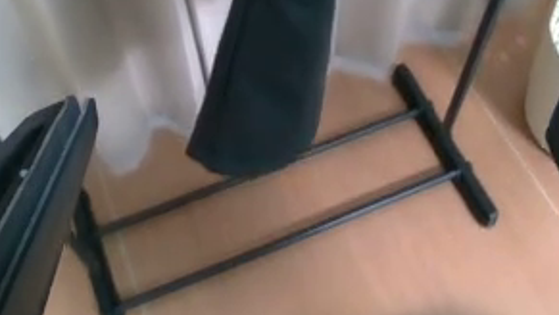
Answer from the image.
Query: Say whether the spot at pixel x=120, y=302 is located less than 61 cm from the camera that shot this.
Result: No.
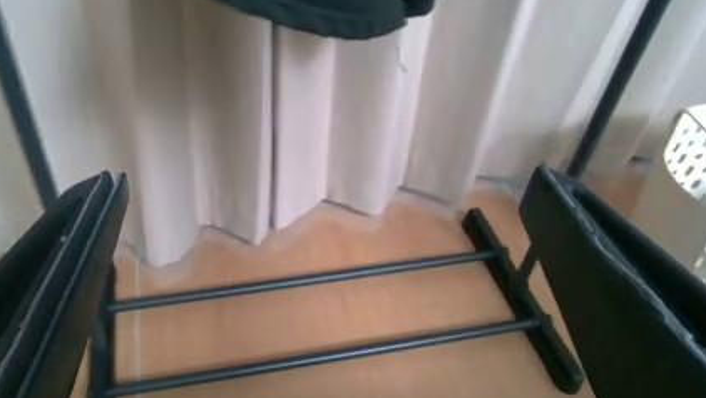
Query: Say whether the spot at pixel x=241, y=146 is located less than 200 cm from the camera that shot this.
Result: Yes.
